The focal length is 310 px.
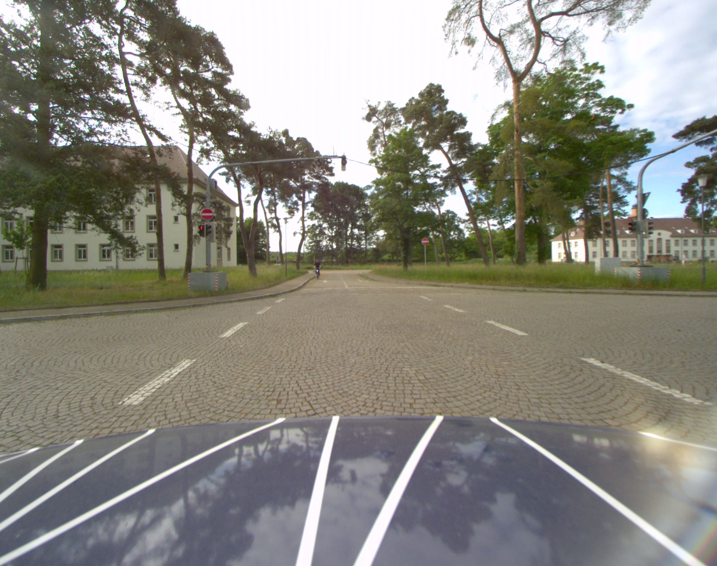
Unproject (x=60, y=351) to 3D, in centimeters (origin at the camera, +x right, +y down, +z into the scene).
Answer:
(-586, 133, 568)

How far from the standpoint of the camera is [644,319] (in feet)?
30.1

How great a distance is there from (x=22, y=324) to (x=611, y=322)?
16426 millimetres

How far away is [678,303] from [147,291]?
2293cm

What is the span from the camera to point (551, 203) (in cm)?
1920

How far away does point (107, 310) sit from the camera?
10.4 m

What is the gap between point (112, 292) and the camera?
14772mm

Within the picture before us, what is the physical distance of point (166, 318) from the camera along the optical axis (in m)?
9.37

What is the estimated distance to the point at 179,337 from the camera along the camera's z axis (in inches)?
270

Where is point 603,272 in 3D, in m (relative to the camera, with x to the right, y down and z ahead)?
(14.30, -0.71, 19.18)

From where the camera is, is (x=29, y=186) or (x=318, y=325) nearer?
(x=318, y=325)

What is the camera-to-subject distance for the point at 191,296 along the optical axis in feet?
43.6

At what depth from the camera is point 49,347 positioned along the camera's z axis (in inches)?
233

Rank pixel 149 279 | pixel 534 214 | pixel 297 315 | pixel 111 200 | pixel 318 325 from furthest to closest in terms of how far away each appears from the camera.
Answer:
pixel 534 214 > pixel 149 279 > pixel 111 200 > pixel 297 315 > pixel 318 325

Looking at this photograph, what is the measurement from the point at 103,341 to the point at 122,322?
2581 mm

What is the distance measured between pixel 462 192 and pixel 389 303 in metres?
20.4

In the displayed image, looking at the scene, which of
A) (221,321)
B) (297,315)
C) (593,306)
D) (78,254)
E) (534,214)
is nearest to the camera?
(221,321)

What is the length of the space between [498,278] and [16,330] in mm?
21809

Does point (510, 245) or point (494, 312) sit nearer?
point (494, 312)

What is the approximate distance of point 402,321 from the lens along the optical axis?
8.74m

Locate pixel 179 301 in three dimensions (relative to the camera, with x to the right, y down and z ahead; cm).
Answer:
(-764, 76, 1255)

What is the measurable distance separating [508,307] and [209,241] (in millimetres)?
39505

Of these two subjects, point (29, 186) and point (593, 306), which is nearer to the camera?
point (29, 186)
